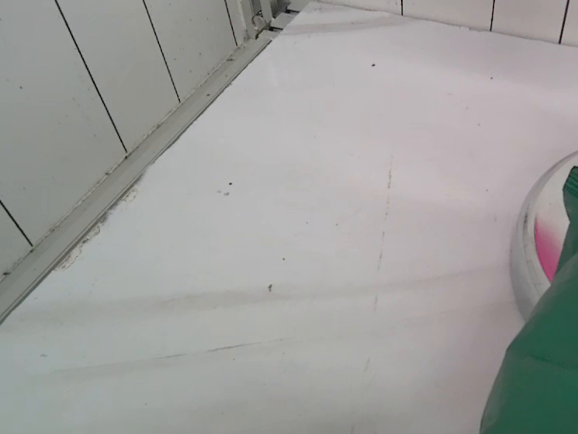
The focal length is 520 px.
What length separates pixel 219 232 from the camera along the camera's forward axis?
274 mm

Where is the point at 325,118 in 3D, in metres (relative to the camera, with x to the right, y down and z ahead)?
(0.025, -0.056, 0.320)

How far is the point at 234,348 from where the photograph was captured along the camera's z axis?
228 mm

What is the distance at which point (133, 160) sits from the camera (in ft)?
1.067

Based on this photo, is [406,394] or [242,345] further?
[242,345]

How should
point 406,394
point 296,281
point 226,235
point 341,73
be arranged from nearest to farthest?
point 406,394
point 296,281
point 226,235
point 341,73

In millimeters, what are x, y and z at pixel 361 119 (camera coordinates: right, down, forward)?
(45, -55, 314)

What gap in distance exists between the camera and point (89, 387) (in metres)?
0.231

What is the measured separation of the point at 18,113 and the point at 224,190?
5.25 inches

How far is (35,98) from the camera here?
355 mm

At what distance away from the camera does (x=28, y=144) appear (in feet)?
1.159

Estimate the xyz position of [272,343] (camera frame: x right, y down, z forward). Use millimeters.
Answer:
(-4, 49, 226)

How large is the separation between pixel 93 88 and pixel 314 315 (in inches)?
9.17

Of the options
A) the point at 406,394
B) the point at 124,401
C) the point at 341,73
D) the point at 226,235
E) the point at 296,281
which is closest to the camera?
the point at 406,394

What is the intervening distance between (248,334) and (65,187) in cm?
19.1

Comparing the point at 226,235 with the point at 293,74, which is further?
the point at 293,74

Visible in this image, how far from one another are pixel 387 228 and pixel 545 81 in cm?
16.3

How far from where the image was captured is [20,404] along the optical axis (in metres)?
0.232

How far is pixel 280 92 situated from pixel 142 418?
0.659 ft

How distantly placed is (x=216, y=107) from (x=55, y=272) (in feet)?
0.416

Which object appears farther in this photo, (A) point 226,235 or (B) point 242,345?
(A) point 226,235

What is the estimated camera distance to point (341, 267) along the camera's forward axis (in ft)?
0.798

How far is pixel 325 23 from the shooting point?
0.401 metres
